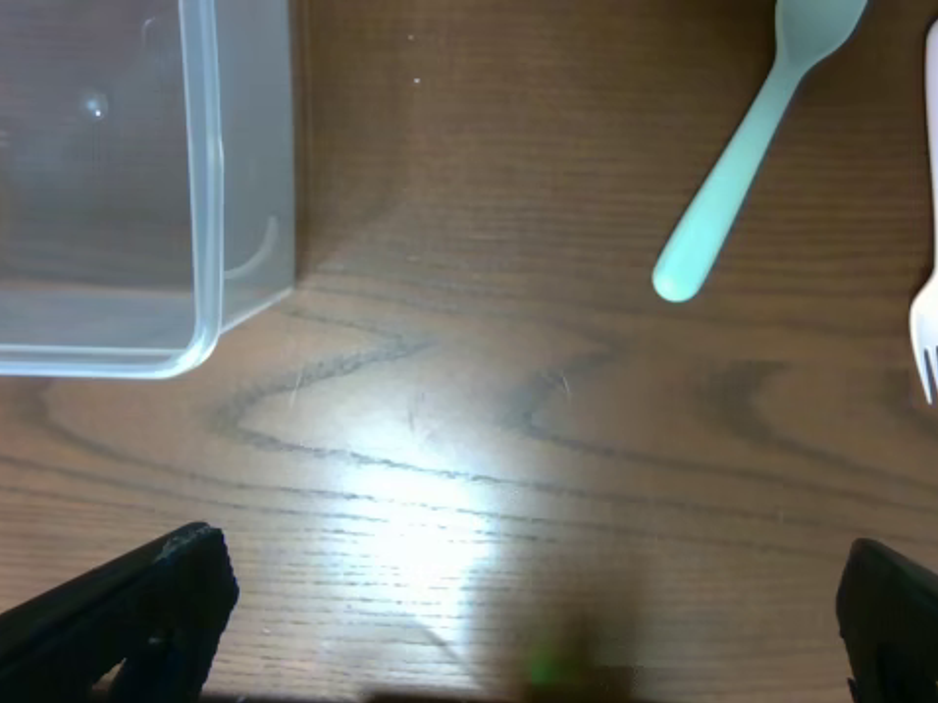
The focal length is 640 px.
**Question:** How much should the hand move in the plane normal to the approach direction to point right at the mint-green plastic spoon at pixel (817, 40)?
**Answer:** 114 mm to the right / 79 mm up

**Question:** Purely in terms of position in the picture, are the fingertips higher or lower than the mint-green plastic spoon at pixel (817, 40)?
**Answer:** lower

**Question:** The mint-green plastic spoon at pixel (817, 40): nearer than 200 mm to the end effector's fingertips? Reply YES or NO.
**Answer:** NO

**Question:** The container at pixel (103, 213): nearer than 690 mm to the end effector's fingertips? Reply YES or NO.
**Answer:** YES

